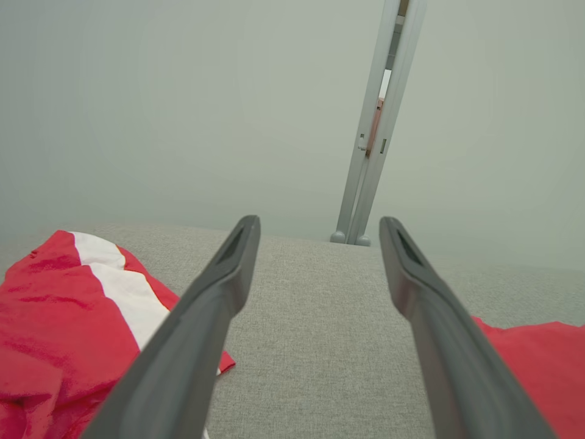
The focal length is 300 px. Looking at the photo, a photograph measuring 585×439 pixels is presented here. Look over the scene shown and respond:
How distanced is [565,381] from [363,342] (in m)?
0.168

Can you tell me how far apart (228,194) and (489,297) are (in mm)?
592

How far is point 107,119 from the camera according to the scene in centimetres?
68.1

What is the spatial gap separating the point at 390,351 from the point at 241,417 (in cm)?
14.8

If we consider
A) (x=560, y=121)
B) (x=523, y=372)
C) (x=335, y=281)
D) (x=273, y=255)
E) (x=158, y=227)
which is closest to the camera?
(x=523, y=372)

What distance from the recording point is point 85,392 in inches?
7.85

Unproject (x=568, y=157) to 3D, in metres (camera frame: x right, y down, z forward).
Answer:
(0.714, -0.161, 0.712)

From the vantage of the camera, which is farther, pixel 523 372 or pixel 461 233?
pixel 461 233

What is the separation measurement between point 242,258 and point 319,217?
710 millimetres

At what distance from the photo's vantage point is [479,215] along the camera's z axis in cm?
78.3

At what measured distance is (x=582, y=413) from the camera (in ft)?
0.680

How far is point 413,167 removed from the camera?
2.375ft

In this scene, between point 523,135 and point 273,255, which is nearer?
point 273,255

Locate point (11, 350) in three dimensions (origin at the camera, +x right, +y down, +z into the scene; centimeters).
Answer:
(-18.8, 8.8, 20.4)

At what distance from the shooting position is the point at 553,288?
0.450 meters

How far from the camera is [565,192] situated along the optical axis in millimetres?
755

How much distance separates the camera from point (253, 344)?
27.9cm

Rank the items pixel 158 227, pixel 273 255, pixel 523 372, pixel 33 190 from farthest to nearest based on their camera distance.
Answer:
pixel 33 190, pixel 158 227, pixel 273 255, pixel 523 372

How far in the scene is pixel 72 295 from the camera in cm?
26.9

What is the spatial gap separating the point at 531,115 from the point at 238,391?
0.845 m

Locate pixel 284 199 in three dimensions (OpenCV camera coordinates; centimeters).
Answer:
(-2.0, -5.3, 76.8)

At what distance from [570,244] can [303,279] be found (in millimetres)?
933

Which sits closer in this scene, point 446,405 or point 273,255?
point 446,405
